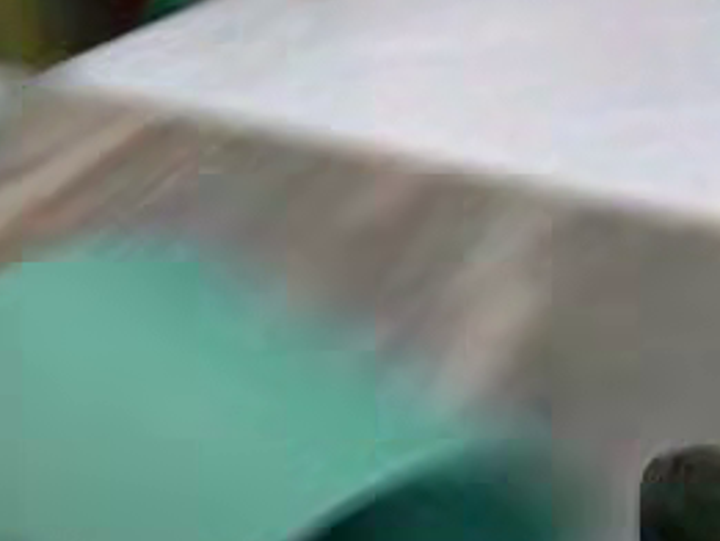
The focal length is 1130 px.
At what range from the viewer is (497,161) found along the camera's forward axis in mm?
407

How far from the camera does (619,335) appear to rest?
0.300 meters

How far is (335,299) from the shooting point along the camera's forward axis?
318 millimetres

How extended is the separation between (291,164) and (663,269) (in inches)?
5.34

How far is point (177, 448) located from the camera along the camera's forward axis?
0.429 ft

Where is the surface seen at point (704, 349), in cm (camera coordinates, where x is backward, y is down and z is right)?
(-29.6, 2.0, 8.6)

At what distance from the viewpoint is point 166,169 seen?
1.308 ft

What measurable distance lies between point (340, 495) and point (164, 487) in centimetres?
2.1

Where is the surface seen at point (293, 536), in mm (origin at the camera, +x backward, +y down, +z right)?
(-116, 28, -7)

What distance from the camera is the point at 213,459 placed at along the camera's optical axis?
0.128 meters

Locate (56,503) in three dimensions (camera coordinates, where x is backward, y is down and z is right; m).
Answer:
(-0.133, 0.029, -0.038)

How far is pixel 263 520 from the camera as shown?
0.387 feet

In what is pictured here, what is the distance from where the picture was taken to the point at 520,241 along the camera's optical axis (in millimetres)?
347

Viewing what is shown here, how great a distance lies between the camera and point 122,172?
40.0cm
